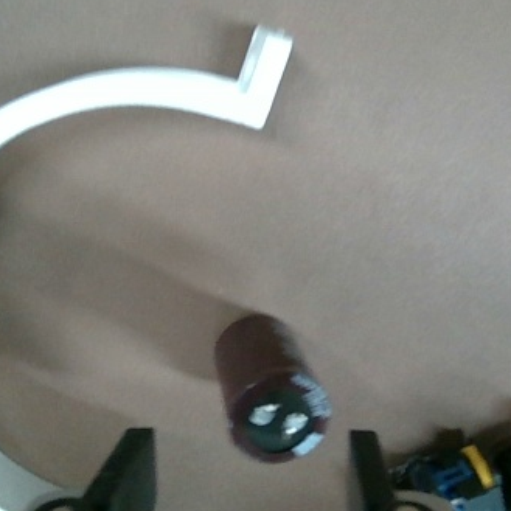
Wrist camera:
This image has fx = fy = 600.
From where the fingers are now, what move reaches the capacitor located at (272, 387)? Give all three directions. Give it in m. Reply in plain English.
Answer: It's 0.006m to the right, 0.025m up and 0.004m forward.
